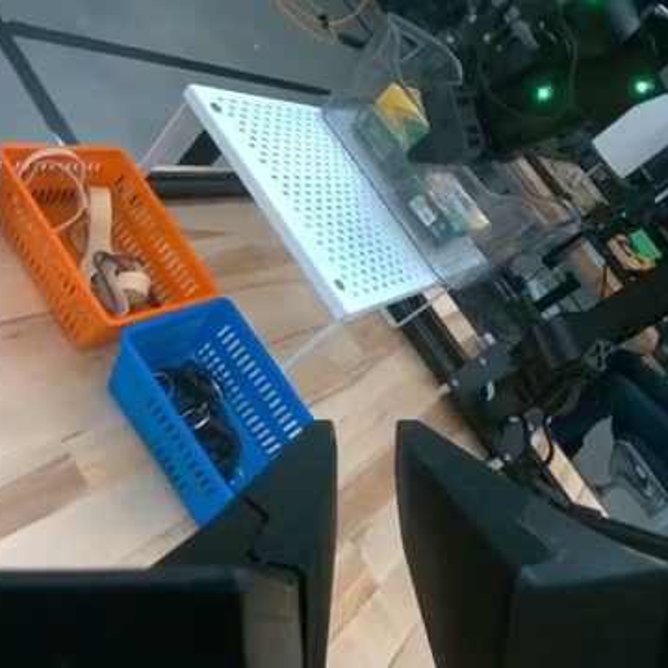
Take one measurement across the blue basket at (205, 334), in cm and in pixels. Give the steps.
Real span ≈ 11.6 cm
Edges: (144, 440), (270, 355)
Span in the image = √((270 − 144)² + (440 − 355)²) = 152 px
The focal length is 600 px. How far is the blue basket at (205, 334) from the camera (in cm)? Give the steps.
Depth = focal length × real span / span in the image = 600 × 11.6 / 152 = 45.8 cm
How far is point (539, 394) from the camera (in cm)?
69.0
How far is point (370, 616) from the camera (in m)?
0.469
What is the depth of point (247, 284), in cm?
60.6
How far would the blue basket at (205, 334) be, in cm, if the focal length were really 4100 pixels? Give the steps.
Depth = focal length × real span / span in the image = 4100 × 11.6 / 152 = 312.9 cm
